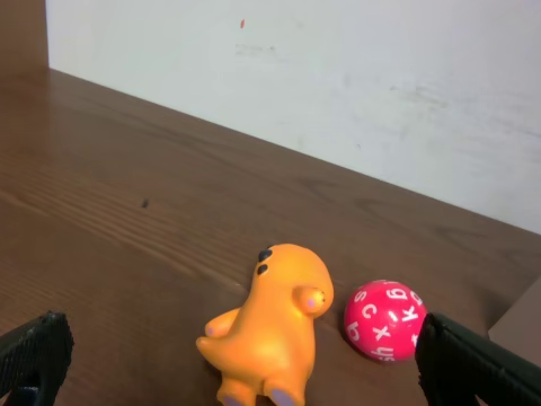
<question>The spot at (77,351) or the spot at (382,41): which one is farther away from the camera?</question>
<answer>The spot at (382,41).</answer>
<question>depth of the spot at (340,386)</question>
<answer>28.3 centimeters.</answer>
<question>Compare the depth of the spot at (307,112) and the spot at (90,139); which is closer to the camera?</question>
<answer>The spot at (90,139).</answer>
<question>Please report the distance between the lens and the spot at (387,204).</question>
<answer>55.2 centimeters.</answer>
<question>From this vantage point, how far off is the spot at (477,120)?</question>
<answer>54.3 centimeters.</answer>
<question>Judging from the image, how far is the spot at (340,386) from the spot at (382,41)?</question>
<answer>44.5 centimeters.</answer>
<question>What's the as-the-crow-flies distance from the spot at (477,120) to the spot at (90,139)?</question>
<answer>54.3 centimeters.</answer>
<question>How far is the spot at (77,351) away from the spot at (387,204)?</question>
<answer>44.5 centimeters.</answer>
